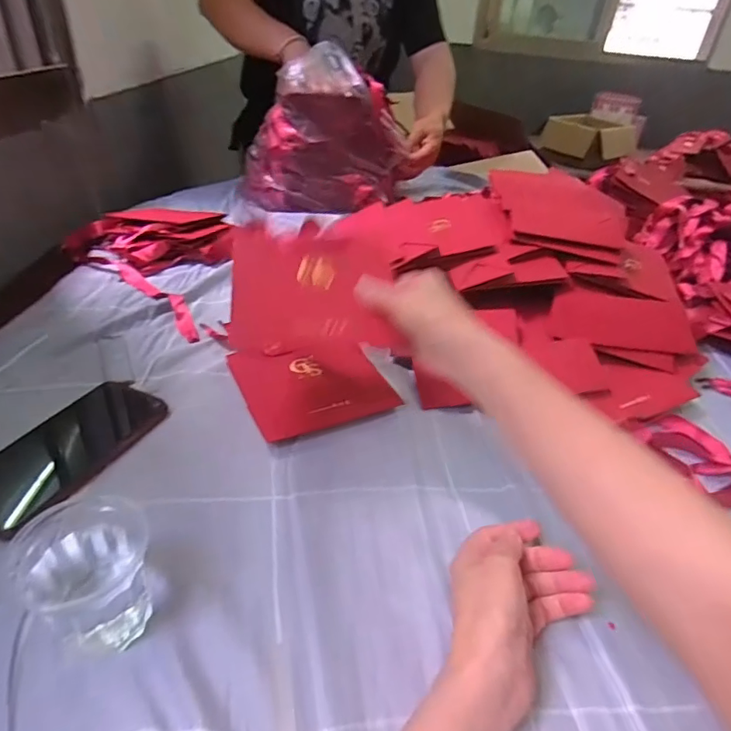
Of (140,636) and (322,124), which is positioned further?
(322,124)

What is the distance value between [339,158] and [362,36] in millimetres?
334

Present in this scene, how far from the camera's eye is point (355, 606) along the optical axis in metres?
0.333

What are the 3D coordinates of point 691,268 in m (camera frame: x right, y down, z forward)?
(0.514, -0.153, 0.782)

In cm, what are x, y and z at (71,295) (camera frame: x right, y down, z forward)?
(-37.7, -9.0, 63.6)

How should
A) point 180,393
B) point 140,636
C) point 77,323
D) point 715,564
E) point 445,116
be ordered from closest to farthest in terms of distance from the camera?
point 715,564 → point 140,636 → point 180,393 → point 77,323 → point 445,116

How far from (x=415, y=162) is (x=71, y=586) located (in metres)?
0.841

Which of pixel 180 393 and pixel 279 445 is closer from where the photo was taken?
pixel 279 445

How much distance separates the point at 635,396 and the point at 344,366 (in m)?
0.308

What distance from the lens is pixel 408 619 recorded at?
0.331 m

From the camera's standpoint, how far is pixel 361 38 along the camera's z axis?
1004 mm

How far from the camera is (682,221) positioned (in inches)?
31.96

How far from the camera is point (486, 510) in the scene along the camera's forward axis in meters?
0.403

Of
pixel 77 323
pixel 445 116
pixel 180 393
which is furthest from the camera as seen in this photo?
pixel 445 116

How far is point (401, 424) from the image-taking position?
485 mm

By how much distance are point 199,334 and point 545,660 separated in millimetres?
464

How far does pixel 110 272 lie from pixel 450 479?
54.8 centimetres

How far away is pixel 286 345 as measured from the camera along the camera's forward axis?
1.800ft

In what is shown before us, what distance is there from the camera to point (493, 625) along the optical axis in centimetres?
26.3

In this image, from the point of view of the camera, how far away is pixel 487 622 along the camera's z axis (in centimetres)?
26.5

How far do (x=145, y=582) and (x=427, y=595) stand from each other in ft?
0.623

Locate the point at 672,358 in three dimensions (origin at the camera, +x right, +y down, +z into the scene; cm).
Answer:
(34.3, -0.8, 55.5)

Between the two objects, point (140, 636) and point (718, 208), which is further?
point (718, 208)
